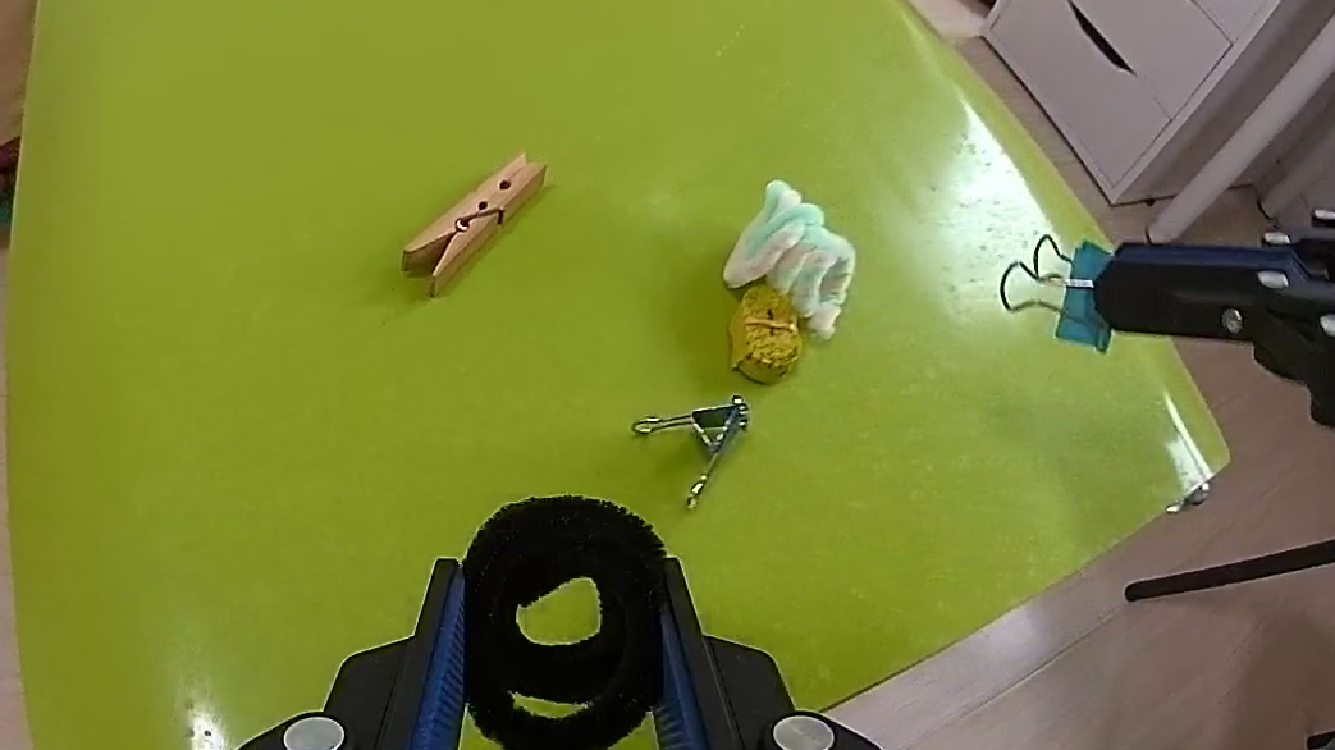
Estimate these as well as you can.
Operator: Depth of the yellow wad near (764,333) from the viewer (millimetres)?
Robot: Approximately 237 millimeters
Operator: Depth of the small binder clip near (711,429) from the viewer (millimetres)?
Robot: Approximately 234 millimeters
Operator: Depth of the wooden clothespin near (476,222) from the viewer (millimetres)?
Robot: Approximately 246 millimeters
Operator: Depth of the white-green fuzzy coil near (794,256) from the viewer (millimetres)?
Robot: Approximately 236 millimeters
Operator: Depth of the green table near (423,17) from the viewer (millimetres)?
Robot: Approximately 308 millimeters
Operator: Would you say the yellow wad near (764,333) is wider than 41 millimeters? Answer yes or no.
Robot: No
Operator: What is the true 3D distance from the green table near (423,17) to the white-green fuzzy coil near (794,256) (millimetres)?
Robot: Approximately 192 millimeters
